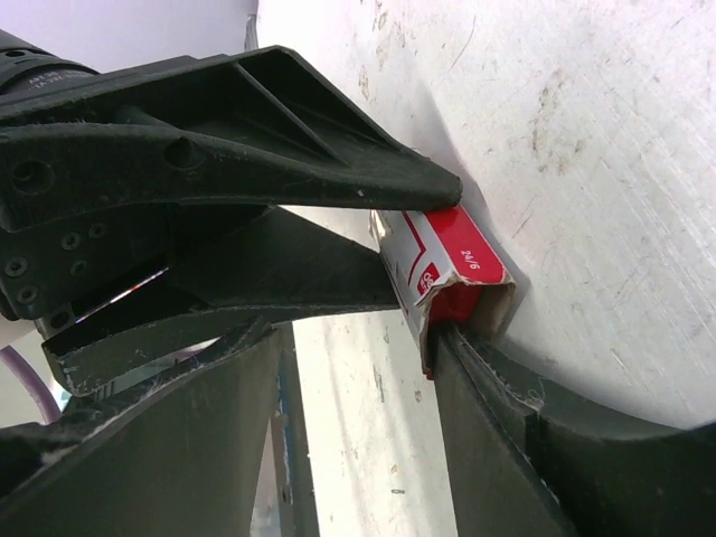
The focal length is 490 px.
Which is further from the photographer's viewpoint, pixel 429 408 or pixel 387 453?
pixel 387 453

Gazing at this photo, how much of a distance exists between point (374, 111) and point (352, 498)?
0.20m

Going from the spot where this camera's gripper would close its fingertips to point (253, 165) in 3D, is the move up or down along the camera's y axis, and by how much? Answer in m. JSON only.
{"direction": "up", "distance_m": 0.045}

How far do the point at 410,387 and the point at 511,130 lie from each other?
0.11 meters

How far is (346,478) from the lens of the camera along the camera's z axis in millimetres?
271

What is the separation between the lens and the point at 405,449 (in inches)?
7.82

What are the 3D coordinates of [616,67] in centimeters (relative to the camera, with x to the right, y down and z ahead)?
(5.5, -4.2, 10.1)

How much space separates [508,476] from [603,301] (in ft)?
0.15

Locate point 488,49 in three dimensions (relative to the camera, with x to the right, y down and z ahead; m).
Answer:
(0.039, -0.066, 0.146)

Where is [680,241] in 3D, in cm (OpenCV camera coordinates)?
(5.9, -0.5, 8.7)

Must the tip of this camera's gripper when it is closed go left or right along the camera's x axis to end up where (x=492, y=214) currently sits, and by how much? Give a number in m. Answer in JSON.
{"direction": "right", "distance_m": 0.041}

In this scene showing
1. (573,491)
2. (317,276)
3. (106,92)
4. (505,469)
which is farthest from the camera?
(317,276)

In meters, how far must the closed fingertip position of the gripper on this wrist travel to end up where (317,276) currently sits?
0.03

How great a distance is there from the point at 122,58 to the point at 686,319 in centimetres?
82.0

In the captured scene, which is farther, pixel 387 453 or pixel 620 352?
pixel 387 453

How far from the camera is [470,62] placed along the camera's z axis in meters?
0.15

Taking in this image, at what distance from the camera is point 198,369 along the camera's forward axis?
0.315ft

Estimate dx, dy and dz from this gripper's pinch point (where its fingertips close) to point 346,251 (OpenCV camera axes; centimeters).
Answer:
(-0.3, -2.4, 3.1)

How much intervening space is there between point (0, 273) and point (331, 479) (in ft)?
0.76

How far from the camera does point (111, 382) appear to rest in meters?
0.16

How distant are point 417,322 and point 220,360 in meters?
0.06

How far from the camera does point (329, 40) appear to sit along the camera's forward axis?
31.4 centimetres

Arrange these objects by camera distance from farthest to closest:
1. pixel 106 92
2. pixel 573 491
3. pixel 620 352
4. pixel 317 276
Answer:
pixel 317 276 > pixel 106 92 > pixel 620 352 > pixel 573 491

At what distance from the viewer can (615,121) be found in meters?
0.10

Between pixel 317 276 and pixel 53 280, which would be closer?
pixel 53 280

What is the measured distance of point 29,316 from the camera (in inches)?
5.38

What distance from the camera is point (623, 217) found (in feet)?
0.33
